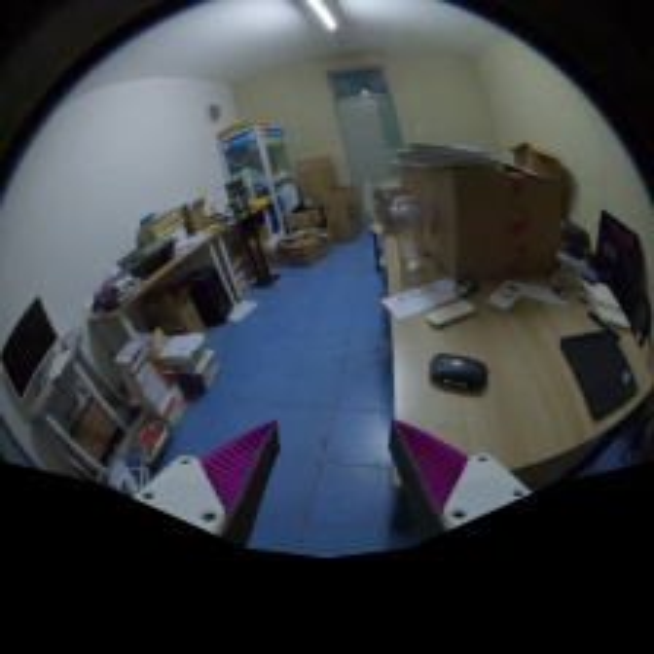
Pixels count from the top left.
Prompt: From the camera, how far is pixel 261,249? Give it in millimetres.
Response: 2512 millimetres

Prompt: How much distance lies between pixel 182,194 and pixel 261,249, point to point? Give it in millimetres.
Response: 1142 millimetres

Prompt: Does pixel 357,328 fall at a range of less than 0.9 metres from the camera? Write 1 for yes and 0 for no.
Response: 0

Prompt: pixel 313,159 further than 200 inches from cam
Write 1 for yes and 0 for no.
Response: 0

